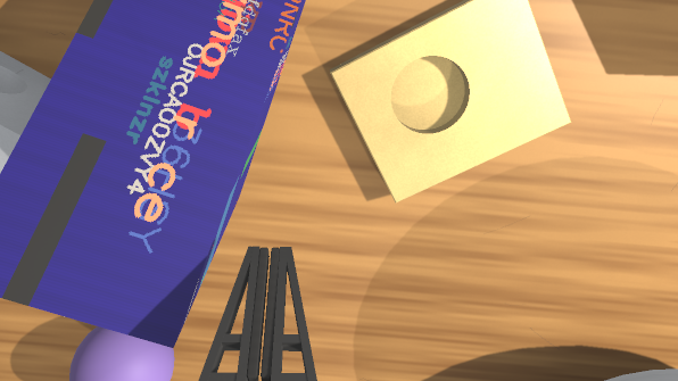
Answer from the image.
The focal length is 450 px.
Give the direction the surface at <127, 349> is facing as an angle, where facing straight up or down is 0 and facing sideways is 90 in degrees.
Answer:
63°
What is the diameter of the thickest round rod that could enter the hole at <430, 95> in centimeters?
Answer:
3 centimetres
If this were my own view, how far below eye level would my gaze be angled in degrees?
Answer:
68°
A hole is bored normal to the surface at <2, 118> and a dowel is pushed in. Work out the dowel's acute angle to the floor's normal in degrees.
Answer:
89°
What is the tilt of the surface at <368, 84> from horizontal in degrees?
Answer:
0°
